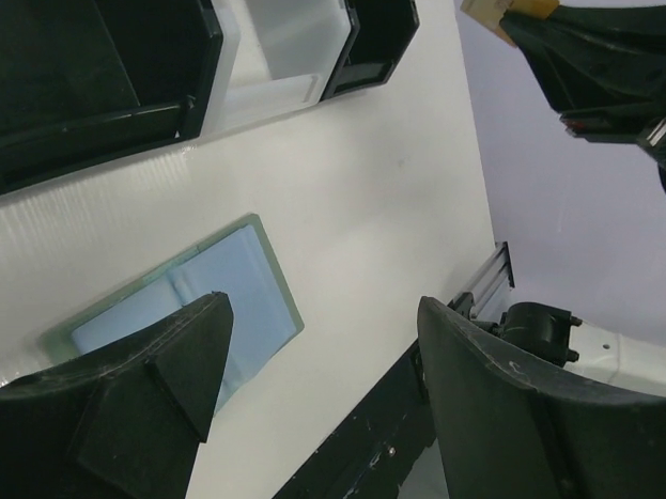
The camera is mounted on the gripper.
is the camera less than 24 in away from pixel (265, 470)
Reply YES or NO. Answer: YES
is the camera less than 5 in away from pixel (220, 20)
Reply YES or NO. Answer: NO
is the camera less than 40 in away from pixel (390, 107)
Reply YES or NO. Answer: YES
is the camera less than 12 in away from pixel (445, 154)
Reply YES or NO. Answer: NO
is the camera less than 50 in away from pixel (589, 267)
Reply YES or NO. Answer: YES
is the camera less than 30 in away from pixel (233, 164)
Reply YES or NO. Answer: YES
